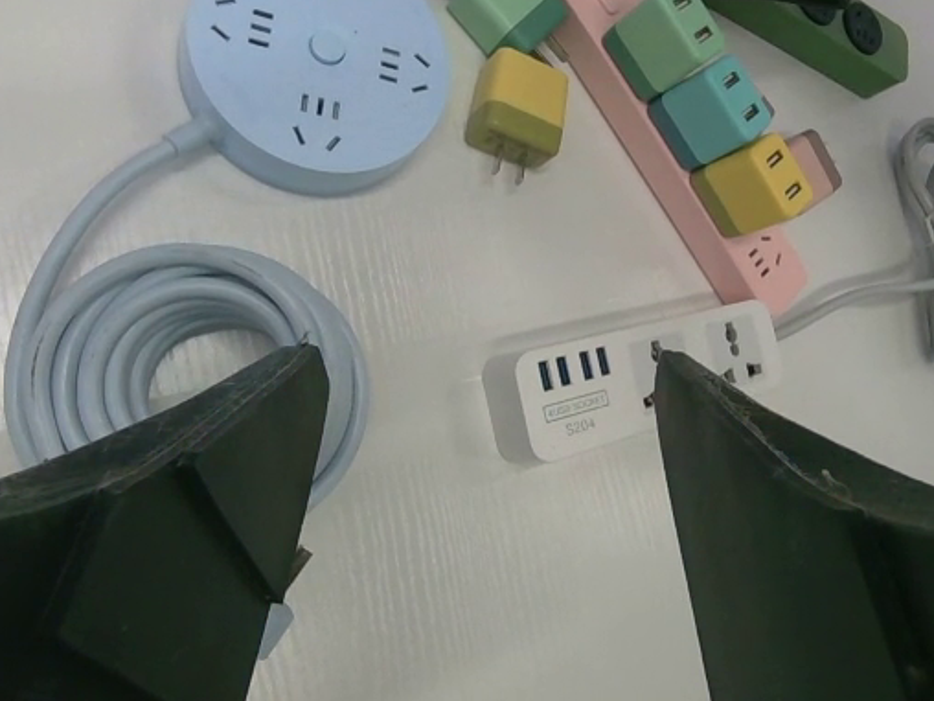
<question>Is the white power strip's pixel column index in the image higher than the round blue socket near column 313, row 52's?</question>
<answer>Yes.</answer>
<question>To move the view from the round blue socket over to the teal USB plug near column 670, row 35, should the camera pan right or left?</question>
<answer>Right.</answer>
<question>To grab the teal USB plug, should the gripper move toward the left or right side of the image?</question>
<answer>Right.</answer>
